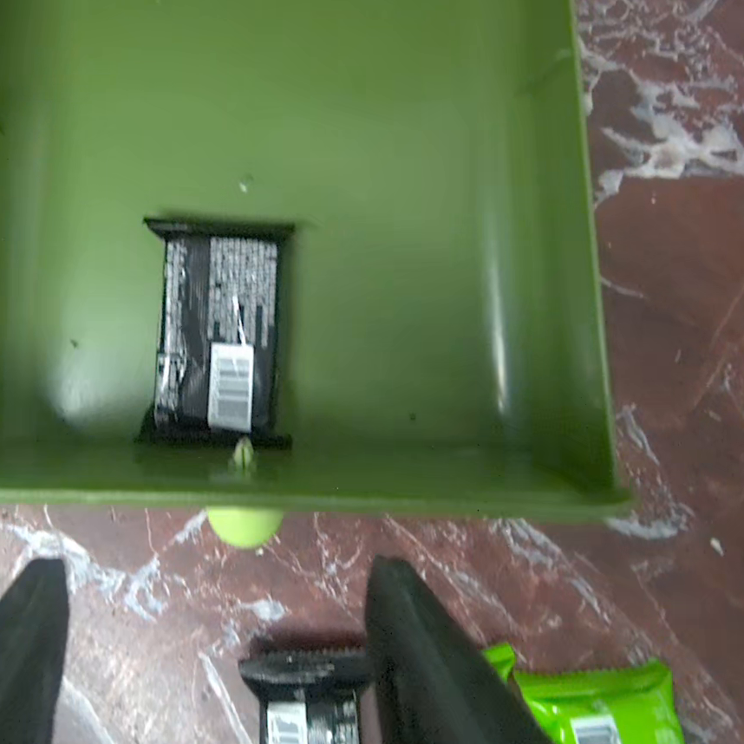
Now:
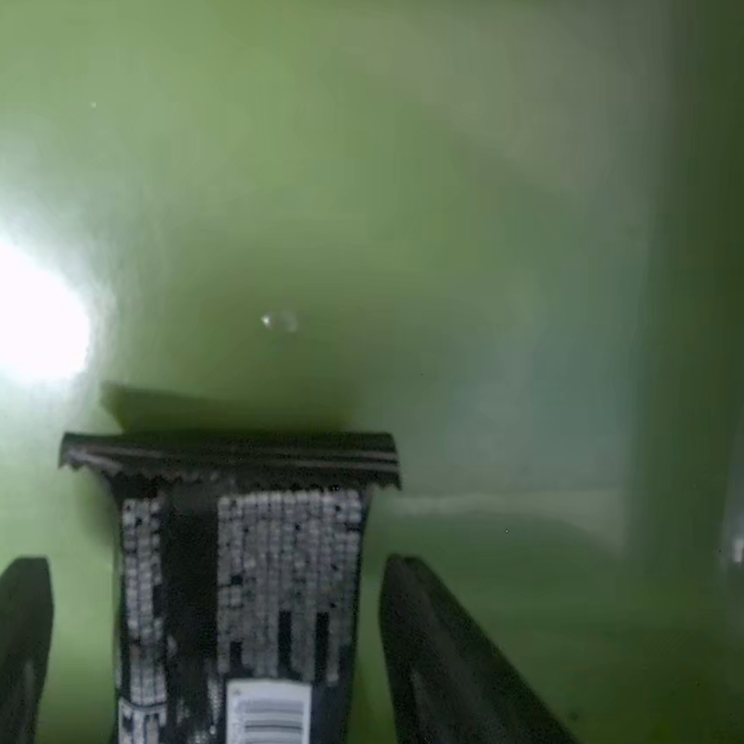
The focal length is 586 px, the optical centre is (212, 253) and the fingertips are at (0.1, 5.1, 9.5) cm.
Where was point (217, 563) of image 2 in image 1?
[209, 274]
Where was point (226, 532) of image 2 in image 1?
[214, 257]
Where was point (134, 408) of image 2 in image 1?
[175, 221]
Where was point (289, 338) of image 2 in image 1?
[247, 194]
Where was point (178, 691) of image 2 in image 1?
[188, 343]
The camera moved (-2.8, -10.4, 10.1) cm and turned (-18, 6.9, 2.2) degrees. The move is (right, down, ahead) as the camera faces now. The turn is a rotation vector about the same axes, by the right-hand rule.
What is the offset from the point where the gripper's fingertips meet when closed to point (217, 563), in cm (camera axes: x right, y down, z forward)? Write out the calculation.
In image 1: (209, 274)
Lens distortion: small
Corrected for the turn = (209, 274) rotated by (18, -6.9, -2.2) degrees = (133, 86)
Parallax in y = 86 − 563 = -477 px
Pixels from centre = 86 − 253 = -167 px
Depth = (focal length × move down − pixels from centre × move ahead) ÷ parallax = (586 × (-10.4) − (-167) × 10.1) ÷ (-477) = (-6094.4 − (-1686.7)) ÷ (-477) = -4407.7 ÷ (-477) = 9.2 cm
Right of the camera ≈ 0.1 cm
Down from the camera ≈ 4.6 cm
Offset = (right, down, depth) − fingertips = (0.1, 4.6, 9.2) − (0.1, 5.1, 9.5) = (0.0, -0.5, -0.3) cm
If I closed now, would that point be between the fingertips? yes
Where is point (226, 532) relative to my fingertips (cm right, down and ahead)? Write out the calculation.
In image 1: (214, 257)
Lens distortion: small
Corrected for the turn = (214, 257) rotated by (18, -6.9, -2.2) degrees = (137, 67)
Parallax in y = 67 − 532 = -465 px
Pixels from centre = 67 − 253 = -186 px
Depth = (focal length × move down − pixels from centre × move ahead) ÷ parallax = (586 × (-10.4) − (-186) × 10.1) ÷ (-465) = (-6094.4 − (-1878.6)) ÷ (-465) = -4215.8 ÷ (-465) = 9.1 cm
Right of the camera ≈ 0.2 cm
Down from the camera ≈ 4.0 cm
Offset = (right, down, depth) − fingertips = (0.2, 4.0, 9.1) − (0.1, 5.1, 9.5) = (0.1, -1.1, -0.4) cm
If I closed now, would that point be between the fingertips? maybe
